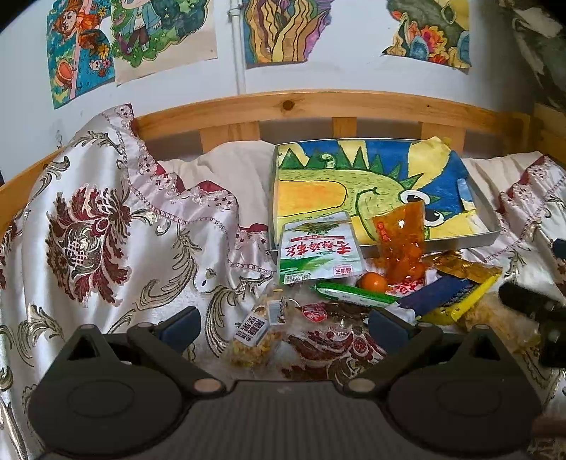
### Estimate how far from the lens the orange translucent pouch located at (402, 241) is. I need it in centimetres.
29.0cm

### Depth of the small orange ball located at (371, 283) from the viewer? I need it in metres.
0.283m

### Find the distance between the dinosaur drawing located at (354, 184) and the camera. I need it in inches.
17.0in

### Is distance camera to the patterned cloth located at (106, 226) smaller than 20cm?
no

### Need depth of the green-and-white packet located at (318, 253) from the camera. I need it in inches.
11.7in

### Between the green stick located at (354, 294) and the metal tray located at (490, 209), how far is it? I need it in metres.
0.284m

